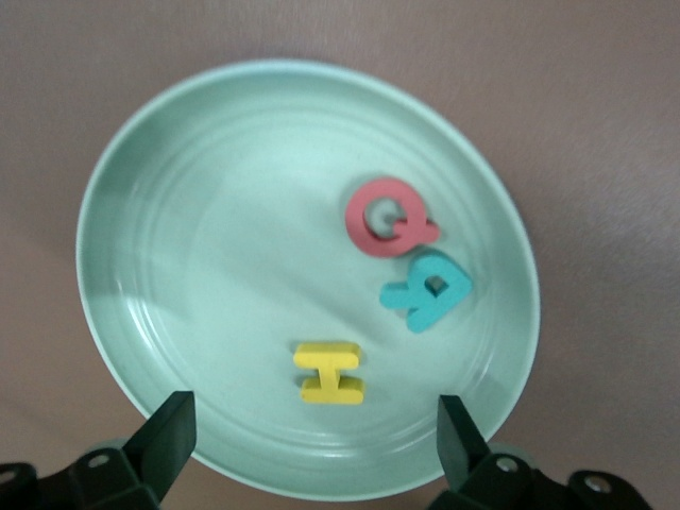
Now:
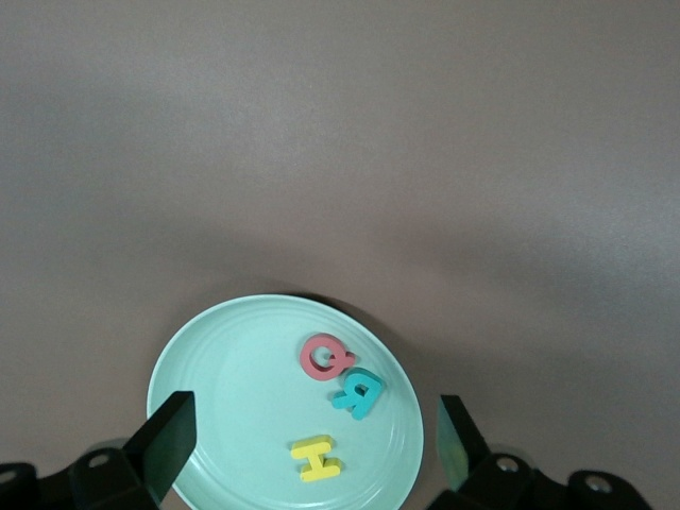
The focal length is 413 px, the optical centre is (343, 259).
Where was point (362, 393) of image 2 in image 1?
[434, 292]
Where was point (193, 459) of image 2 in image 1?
[145, 333]
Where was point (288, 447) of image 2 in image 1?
[291, 348]
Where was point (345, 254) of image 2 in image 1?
[476, 37]
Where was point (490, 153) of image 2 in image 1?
out of view
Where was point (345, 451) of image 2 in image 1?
[378, 372]
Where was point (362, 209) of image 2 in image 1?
out of view
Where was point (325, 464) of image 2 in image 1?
[342, 385]
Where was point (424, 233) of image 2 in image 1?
[645, 19]
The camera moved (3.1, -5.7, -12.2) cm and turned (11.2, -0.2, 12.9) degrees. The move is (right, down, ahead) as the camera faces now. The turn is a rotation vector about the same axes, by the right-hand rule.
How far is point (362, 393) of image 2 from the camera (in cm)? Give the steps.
In image 1: (434, 292)
Lens distortion: small
With the camera's turn undone = (434, 292) rotated by (-11.2, 0.2, -12.9) degrees = (453, 353)
Parallax in x = 453 - 362 = 91 px
Pixels from centre = 453 - 343 = 110 px
Depth = (focal length * move right - pixels from centre * move ahead) / parallax = (413 * 3.1 - 110 * (-12.2)) / 91 = (1280.3 - (-1342)) / 91 = 2622.3 / 91 = 28.8 cm
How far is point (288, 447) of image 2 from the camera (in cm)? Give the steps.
In image 1: (291, 348)
Lens distortion: small
With the camera's turn undone = (291, 348) rotated by (-11.2, 0.2, -12.9) degrees = (321, 447)
Parallax in x = 321 - 288 = 33 px
Pixels from centre = 321 - 343 = -22 px
Depth = (focal length * move right - pixels from centre * move ahead) / parallax = (413 * 3.1 - (-22) * (-12.2)) / 33 = (1280.3 - 268.4) / 33 = 1011.9 / 33 = 30.7 cm
